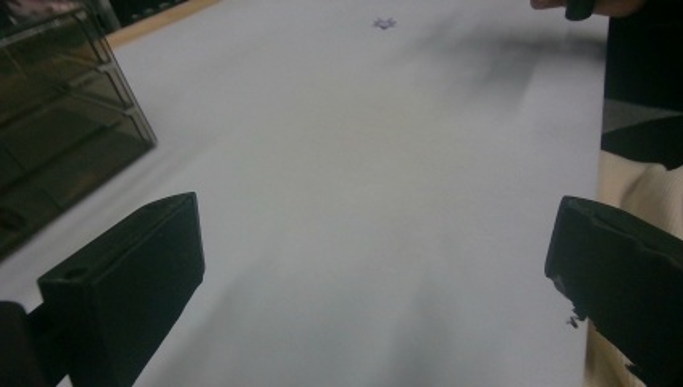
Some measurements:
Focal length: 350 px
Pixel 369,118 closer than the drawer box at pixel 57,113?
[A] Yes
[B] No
[B]
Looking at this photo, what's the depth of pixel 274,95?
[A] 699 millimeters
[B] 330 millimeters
[B]
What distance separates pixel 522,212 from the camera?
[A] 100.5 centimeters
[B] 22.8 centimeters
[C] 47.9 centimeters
[B]
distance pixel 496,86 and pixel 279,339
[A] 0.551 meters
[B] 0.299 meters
[B]
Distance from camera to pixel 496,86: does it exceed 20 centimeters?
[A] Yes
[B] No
[A]
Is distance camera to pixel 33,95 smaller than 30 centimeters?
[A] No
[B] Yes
[B]
